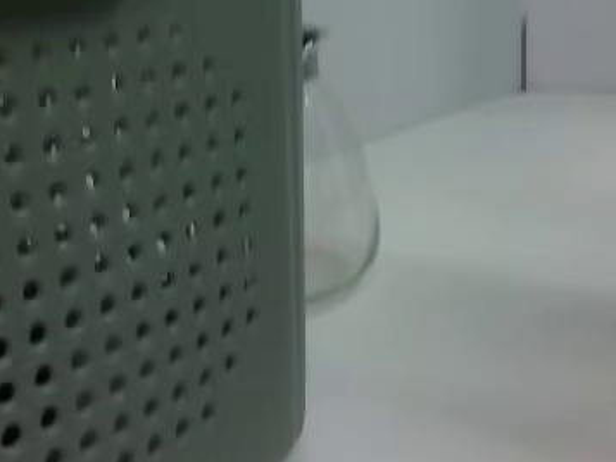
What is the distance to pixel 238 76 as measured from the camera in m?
0.271

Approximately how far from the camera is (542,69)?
91.7cm

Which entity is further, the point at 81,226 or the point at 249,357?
the point at 249,357

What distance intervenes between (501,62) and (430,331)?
515 millimetres

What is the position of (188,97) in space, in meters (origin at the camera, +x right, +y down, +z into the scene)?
(-0.029, -0.033, 0.256)

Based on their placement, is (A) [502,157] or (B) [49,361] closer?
(B) [49,361]

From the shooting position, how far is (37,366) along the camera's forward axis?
0.230 meters

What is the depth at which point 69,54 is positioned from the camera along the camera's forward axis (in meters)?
0.225

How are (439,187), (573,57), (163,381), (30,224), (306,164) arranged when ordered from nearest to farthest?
(30,224) < (163,381) < (306,164) < (439,187) < (573,57)

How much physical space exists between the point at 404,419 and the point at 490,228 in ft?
0.718

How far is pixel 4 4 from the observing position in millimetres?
208

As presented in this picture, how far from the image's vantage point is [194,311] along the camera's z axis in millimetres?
272

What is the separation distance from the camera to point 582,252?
511 mm

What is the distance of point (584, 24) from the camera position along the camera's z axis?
886mm

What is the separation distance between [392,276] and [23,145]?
292 millimetres

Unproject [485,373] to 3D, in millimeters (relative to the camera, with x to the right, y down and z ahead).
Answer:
(64, 51, 389)

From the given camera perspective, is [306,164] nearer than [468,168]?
Yes

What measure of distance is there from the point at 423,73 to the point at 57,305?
24.15 inches

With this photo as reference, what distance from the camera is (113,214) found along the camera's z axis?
24.2cm

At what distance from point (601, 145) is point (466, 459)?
429 millimetres

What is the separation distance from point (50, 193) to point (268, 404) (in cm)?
10.3

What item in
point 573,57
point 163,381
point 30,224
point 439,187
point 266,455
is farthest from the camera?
point 573,57

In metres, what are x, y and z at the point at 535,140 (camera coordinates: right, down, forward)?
(0.157, -0.063, 0.744)
